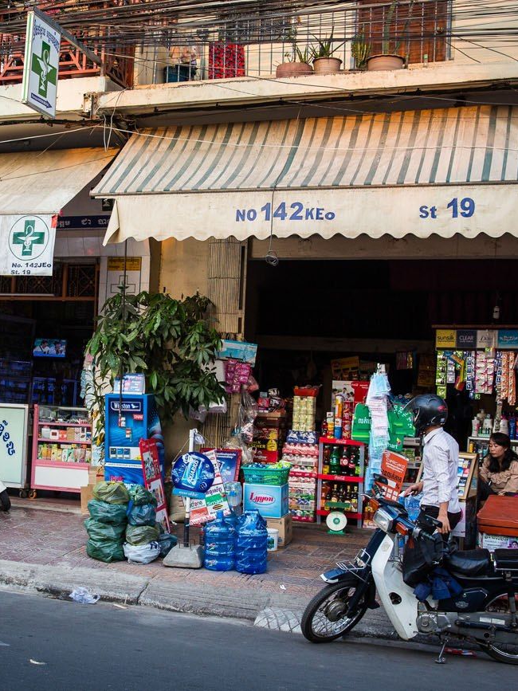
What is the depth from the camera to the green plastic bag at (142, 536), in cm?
822.7
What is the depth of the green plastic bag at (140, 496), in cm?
846.1
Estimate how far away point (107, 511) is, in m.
8.234
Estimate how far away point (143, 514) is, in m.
8.336
